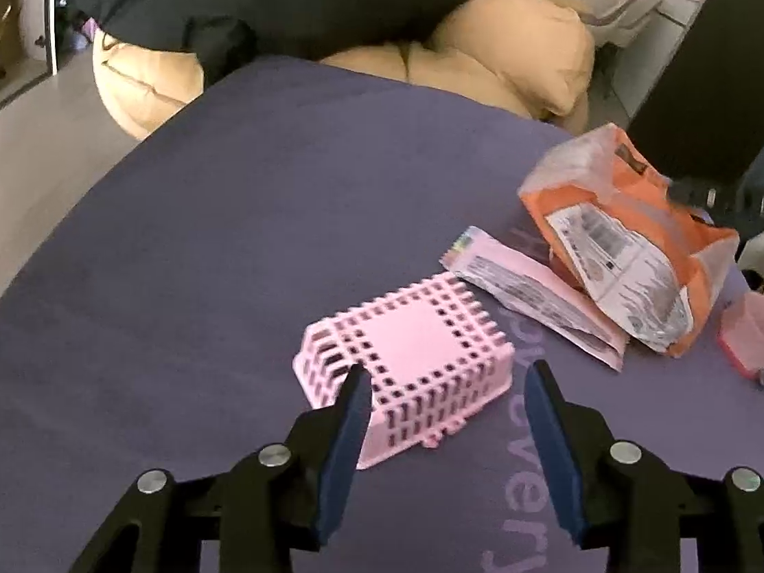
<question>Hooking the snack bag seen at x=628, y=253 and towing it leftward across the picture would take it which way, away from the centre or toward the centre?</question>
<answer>Toward the centre</answer>
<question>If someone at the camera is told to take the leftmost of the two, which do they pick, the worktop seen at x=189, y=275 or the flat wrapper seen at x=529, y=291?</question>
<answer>The worktop</answer>
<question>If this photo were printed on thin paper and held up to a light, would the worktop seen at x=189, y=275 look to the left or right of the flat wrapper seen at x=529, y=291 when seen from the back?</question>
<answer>Right</answer>
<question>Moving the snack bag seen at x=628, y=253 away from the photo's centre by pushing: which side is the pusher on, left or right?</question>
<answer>Left</answer>
